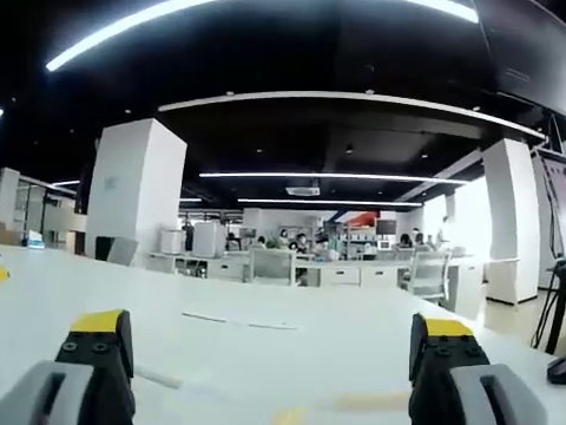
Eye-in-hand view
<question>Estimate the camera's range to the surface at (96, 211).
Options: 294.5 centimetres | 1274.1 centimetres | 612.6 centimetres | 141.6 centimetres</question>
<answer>294.5 centimetres</answer>
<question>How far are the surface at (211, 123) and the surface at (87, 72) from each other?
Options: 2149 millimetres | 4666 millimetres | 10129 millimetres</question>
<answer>2149 millimetres</answer>
